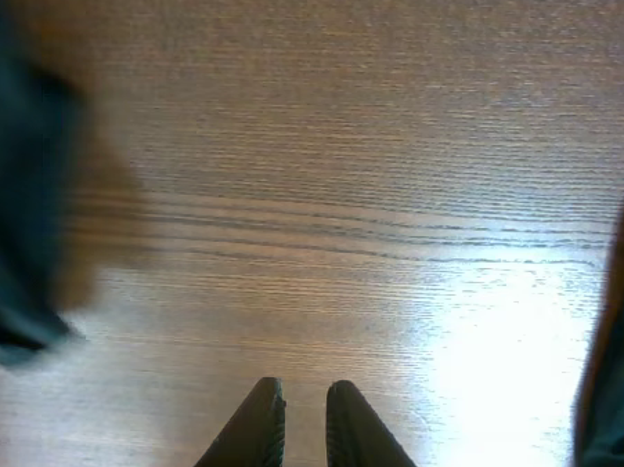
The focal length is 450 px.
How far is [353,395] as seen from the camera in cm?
8.3

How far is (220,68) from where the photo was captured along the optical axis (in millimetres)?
218

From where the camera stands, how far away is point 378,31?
0.681 feet

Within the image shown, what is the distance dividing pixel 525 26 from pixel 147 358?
11.37 inches

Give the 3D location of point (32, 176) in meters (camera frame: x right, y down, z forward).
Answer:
(-0.157, -0.032, 0.247)

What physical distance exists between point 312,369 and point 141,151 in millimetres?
171

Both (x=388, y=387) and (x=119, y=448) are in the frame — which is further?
(x=119, y=448)

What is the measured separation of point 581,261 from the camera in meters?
0.25

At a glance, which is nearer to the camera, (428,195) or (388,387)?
(428,195)

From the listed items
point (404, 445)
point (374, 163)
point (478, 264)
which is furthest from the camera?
point (404, 445)

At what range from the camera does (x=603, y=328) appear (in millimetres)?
268

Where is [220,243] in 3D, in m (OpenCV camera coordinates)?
(-0.053, 0.006, 0.258)

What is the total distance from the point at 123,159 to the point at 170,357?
0.14 m

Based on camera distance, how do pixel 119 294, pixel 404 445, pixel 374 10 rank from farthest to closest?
pixel 404 445
pixel 119 294
pixel 374 10

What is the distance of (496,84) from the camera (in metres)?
0.21

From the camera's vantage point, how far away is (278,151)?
0.23 meters

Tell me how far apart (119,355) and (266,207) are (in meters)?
0.15

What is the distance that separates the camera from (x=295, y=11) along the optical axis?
0.676ft

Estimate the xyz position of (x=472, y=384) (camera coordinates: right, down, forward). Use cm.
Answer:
(10.4, 9.9, 29.2)

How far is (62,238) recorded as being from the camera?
10.35 inches

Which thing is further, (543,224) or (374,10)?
(543,224)

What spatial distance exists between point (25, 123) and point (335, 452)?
0.24 meters

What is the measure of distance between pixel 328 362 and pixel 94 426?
0.19m
